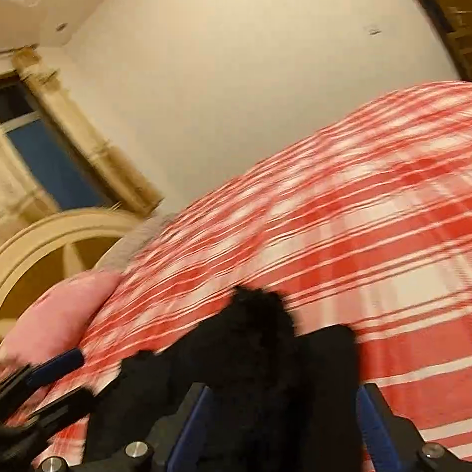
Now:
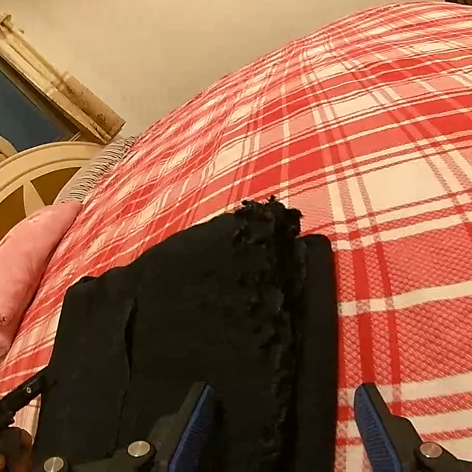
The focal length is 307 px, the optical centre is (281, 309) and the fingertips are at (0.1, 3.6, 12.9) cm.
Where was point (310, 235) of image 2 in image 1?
[349, 328]
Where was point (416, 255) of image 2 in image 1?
[426, 342]
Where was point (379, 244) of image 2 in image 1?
[400, 335]
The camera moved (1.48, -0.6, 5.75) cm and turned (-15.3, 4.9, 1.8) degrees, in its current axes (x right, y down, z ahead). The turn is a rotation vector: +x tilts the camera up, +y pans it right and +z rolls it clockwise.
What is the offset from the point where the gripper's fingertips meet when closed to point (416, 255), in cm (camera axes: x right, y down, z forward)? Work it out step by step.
Same point in image 1: (426, 342)
Lens distortion: too large to triangulate
Estimated depth ≈ 13.8 cm
Right of the camera ≈ 6.6 cm
Down from the camera ≈ -2.6 cm
Offset = (right, down, depth) - fingertips = (6.6, -2.6, 13.8) - (0.1, 3.6, 12.9) = (6.5, -6.2, 0.9) cm
Would the fingertips close on that exact spot? no
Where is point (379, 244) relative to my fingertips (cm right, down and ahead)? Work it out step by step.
Same point in image 1: (400, 335)
Lens distortion: small
With the camera's turn undone = (400, 335) rotated by (15.3, -4.9, -1.8) degrees = (372, 249)
Disparity in x = 372 - 379 = -7 px, too small to triangulate
Estimated depth ≈ 15.2 cm
Right of the camera ≈ 5.1 cm
Down from the camera ≈ -3.4 cm
Offset = (right, down, depth) - fingertips = (5.1, -3.4, 15.2) - (0.1, 3.6, 12.9) = (5.0, -7.0, 2.3) cm
Would the fingertips close on that exact spot? no
